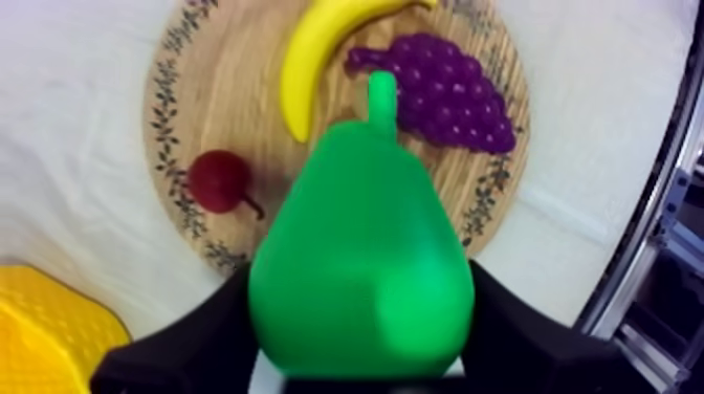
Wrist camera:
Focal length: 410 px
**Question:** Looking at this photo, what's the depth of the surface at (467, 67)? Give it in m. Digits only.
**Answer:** 0.271

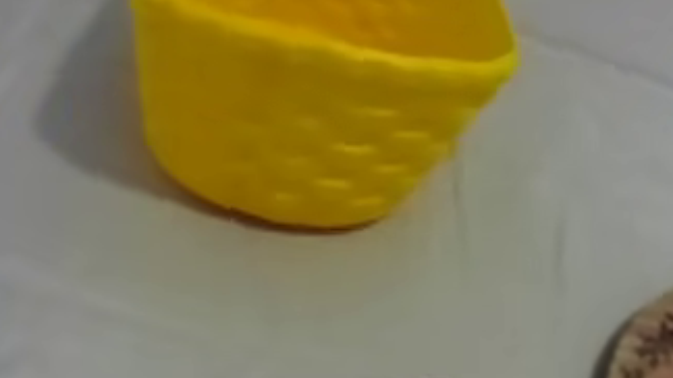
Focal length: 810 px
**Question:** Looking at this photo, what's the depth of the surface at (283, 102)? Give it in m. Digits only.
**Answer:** 0.368

